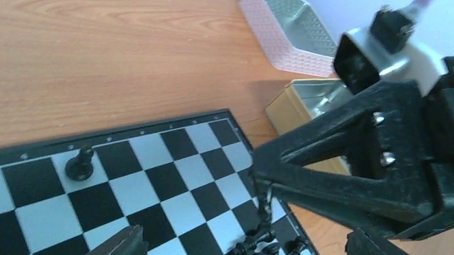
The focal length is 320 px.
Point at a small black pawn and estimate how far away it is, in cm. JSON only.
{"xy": [79, 168], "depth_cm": 23.3}
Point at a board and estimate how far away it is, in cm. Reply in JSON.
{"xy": [172, 176], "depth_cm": 28.7}
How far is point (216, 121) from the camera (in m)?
0.360
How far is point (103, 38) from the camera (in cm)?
35.5
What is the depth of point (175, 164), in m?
0.295
